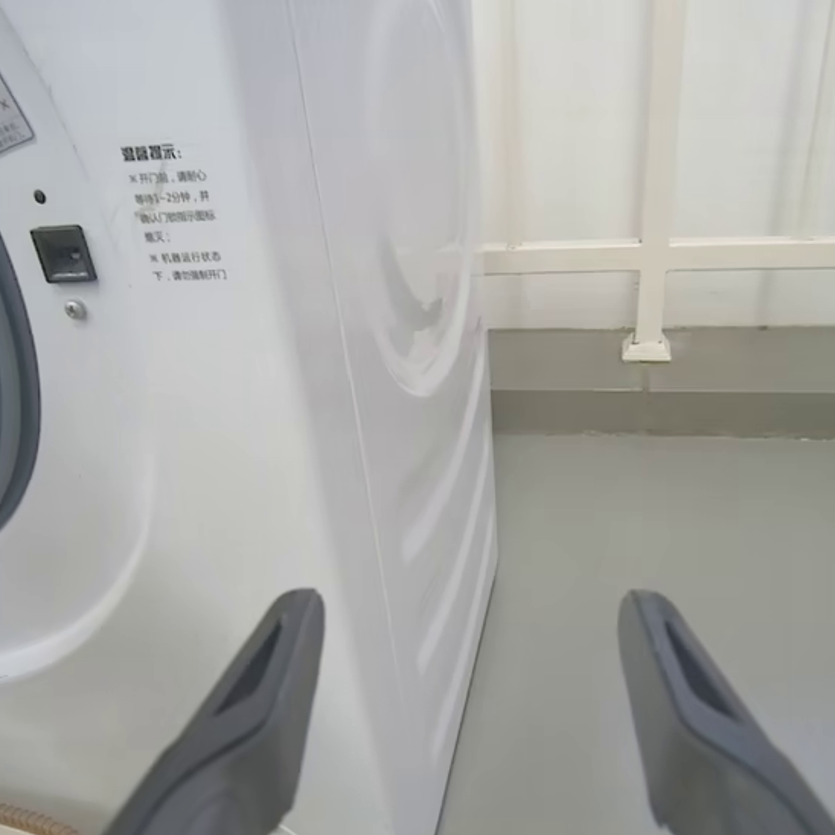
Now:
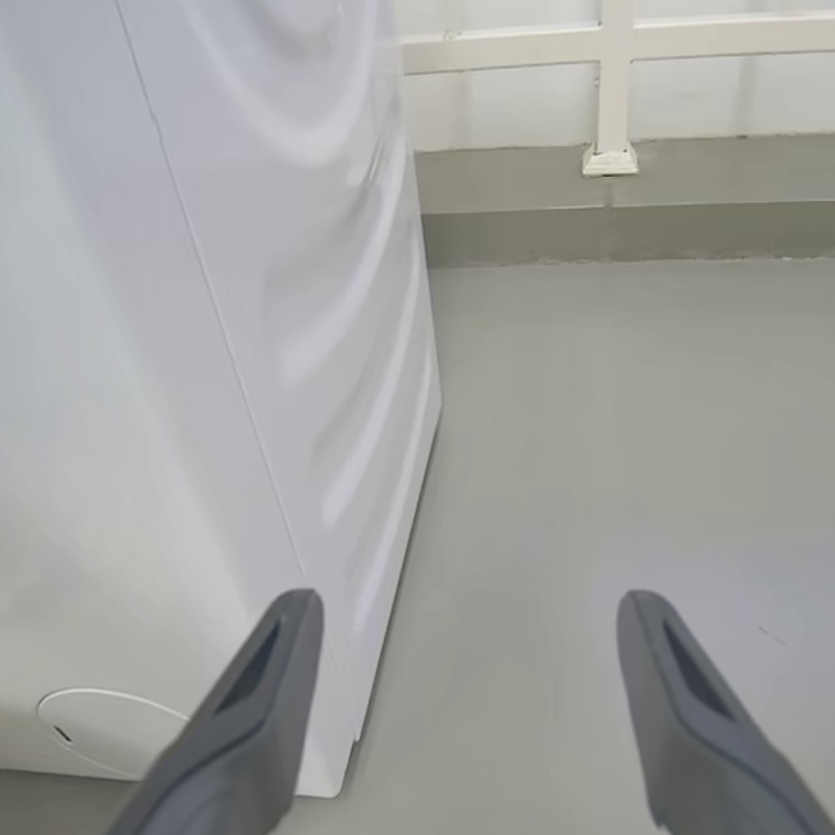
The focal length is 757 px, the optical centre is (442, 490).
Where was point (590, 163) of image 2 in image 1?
[629, 351]
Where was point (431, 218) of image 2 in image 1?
[495, 397]
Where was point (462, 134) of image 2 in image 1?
[516, 317]
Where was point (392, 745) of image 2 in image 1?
out of view
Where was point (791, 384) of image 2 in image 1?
[811, 557]
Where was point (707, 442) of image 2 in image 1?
[736, 608]
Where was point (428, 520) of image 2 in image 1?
[486, 667]
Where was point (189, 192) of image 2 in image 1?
[365, 438]
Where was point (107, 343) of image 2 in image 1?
[310, 545]
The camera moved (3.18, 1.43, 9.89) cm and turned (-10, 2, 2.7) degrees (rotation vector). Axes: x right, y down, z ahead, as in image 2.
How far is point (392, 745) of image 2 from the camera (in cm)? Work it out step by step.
Match in image 1: out of view, so can't triangulate
Estimated depth ≈ 48.4 cm
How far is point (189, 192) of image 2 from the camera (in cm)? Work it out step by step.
Match in image 1: (365, 438)
Lens distortion: small
With the camera's turn undone = (365, 438) rotated by (10, -2, -2.7) degrees = (330, 306)
Disparity in x = 330 - 189 = 141 px
Pixels from centre = 330 - 442 = -112 px
Depth = (focal length × move right - pixels from centre × move ahead) / disparity = (757 × 3.18 - (-112) × 9.89) / 141 = (2407.26 - (-1107.68)) / 141 = 3514.94 / 141 = 24.9 cm
